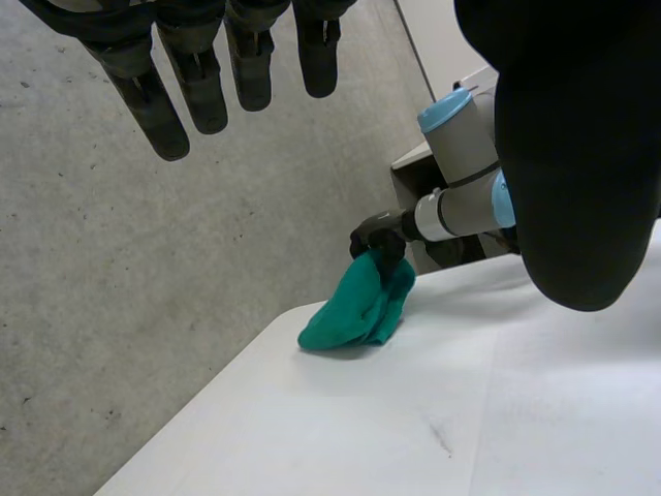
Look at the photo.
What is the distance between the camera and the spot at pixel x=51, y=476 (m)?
0.546

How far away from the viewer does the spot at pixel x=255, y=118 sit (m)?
1.097

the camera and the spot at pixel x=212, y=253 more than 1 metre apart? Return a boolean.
False

